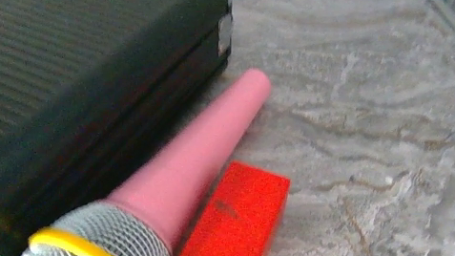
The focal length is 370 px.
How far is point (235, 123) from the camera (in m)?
0.201
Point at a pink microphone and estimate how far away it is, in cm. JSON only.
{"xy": [175, 183], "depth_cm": 16.1}
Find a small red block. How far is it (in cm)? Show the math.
Position in the image: (235, 236)
Edges: (195, 226), (264, 251)
Apparent span = √((264 - 195)² + (251 - 226)²) = 73 px
Real span ≈ 3.0 cm
Depth = focal length × real span / apparent span = 370 × 3.0 / 73 = 15.2 cm
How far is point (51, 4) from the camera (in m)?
0.177
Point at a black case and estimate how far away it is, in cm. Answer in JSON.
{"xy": [55, 74], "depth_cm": 14.7}
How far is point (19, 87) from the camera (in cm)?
14.1
